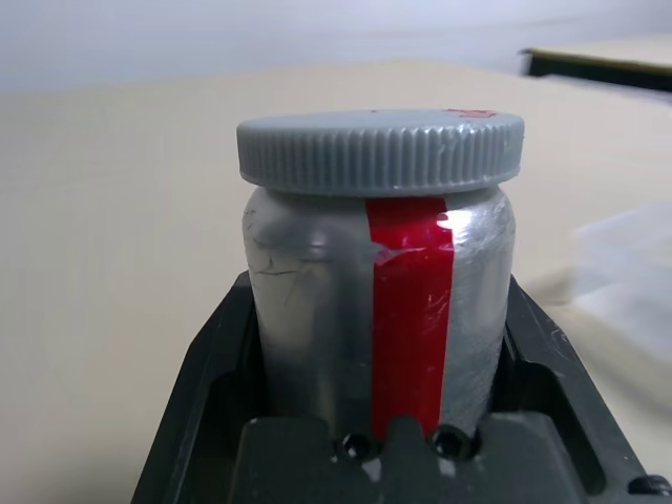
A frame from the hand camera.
Input: What's the distance between the spot at pixel (611,431) and the grey ribbed cap @ (380,150)?
Output: 2.2 inches
Input: Find the distance between the grey ribbed cap @ (380,150) and the camera.
Output: 2.4 inches
Input: what is distance of the spot at pixel (278,156) to the camera
Output: 2.6 inches
Input: Give me the depth of the spot at pixel (474,353).
Output: 3.0 inches
